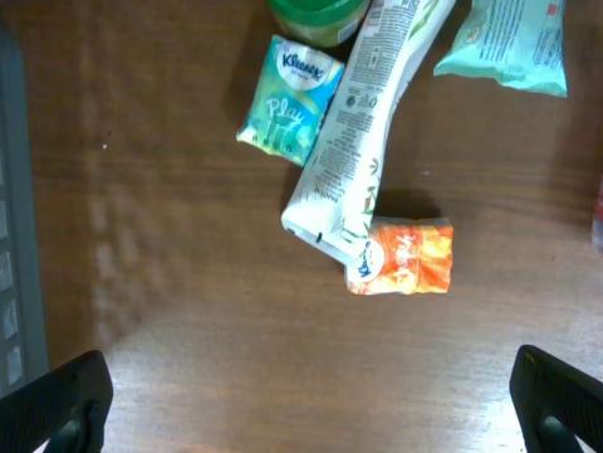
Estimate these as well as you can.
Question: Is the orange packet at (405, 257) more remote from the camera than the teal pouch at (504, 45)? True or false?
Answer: True

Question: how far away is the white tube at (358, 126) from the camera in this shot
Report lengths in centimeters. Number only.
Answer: 25.8

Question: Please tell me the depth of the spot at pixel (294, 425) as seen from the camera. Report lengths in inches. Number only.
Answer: 13.8

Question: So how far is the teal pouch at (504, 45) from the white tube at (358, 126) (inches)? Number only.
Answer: 3.9

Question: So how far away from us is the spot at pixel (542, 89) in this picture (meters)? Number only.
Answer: 0.257

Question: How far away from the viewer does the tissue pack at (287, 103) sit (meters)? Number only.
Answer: 0.269

